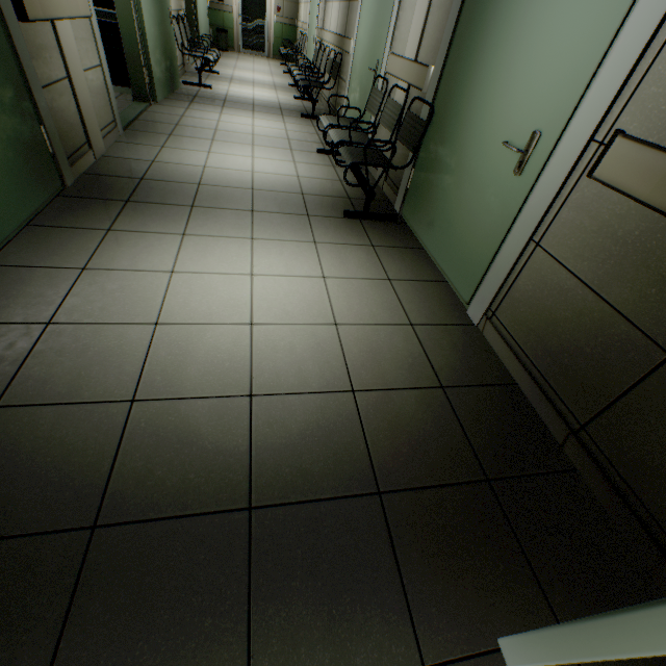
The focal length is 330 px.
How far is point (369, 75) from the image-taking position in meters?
4.29

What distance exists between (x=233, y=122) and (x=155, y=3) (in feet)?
6.10

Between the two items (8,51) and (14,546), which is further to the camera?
(8,51)

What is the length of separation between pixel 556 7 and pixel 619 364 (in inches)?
69.5

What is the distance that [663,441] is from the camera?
4.07 feet

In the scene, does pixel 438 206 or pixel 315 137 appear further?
pixel 315 137

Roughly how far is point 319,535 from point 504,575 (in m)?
0.67

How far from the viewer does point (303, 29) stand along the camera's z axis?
1000 cm

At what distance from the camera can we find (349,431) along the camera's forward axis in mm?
1512

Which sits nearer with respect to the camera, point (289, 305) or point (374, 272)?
point (289, 305)

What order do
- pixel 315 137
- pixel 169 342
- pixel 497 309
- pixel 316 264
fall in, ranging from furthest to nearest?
pixel 315 137 → pixel 316 264 → pixel 497 309 → pixel 169 342

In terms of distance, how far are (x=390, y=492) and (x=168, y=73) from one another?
6961 mm

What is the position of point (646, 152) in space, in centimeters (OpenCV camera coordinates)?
(118, -68, 125)

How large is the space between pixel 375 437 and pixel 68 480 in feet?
3.88

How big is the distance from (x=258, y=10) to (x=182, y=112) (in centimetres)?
1013

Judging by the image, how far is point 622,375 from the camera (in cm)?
138

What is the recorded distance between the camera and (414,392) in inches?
68.4

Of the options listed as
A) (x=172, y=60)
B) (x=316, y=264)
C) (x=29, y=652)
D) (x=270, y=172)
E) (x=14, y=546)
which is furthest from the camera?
(x=172, y=60)

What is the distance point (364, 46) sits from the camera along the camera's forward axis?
449 centimetres

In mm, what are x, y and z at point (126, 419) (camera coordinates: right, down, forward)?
(-860, 362, 1387)

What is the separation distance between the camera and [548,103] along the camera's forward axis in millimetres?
1693

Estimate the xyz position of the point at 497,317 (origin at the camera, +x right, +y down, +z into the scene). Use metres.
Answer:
(1.03, -0.09, 2.08)

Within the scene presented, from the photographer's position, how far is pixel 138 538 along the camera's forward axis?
3.60ft
